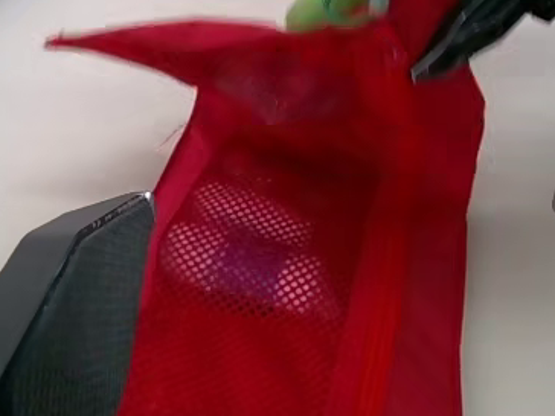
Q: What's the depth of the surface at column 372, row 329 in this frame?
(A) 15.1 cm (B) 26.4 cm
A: (B) 26.4 cm
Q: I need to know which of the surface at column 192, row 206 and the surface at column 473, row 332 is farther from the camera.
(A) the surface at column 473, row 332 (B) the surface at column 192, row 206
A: (B) the surface at column 192, row 206
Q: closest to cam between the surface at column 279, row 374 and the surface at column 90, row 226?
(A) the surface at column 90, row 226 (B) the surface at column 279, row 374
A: (A) the surface at column 90, row 226
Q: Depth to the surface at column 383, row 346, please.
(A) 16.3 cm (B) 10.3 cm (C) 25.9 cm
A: (C) 25.9 cm
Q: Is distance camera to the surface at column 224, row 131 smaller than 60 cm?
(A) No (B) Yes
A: (B) Yes
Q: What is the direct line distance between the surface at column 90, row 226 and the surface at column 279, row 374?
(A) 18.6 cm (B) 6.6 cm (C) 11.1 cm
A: (A) 18.6 cm
